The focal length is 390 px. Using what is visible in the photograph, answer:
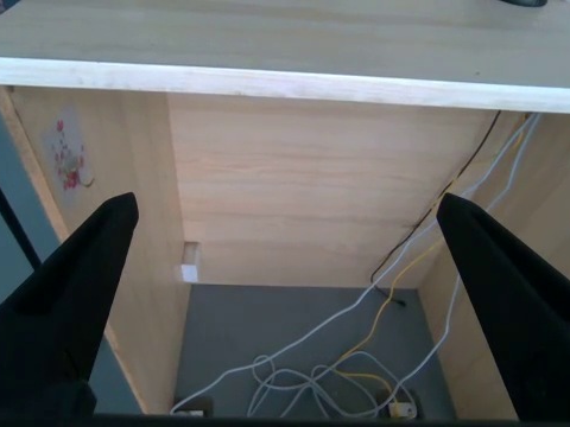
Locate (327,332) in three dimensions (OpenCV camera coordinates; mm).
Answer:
(129, 366, 1201)

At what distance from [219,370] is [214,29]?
1.010 m

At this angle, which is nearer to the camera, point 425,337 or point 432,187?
point 432,187

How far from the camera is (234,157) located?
923 millimetres

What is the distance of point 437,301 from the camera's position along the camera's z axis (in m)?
1.200

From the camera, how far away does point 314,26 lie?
0.998 ft

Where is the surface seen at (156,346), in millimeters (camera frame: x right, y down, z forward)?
(-267, 279, 796)

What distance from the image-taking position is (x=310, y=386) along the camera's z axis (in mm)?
1089

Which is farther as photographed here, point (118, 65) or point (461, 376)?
point (461, 376)

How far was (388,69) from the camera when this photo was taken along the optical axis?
0.834ft

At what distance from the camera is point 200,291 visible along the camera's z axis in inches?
49.31

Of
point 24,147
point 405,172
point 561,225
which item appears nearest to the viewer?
point 24,147

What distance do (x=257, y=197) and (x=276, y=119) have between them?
0.232m

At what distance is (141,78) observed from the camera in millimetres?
230

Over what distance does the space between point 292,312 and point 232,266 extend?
0.240 metres

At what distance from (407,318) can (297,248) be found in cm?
42.5

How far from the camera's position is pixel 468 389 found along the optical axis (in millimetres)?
1039

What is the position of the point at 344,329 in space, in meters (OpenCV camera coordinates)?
(0.184, 0.357, 1.211)

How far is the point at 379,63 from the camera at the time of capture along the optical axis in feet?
0.853

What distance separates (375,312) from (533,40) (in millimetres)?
1036

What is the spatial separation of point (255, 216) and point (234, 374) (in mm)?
453

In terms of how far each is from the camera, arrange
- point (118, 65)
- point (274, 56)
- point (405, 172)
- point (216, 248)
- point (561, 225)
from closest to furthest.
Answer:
1. point (118, 65)
2. point (274, 56)
3. point (561, 225)
4. point (405, 172)
5. point (216, 248)

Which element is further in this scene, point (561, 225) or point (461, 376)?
point (461, 376)
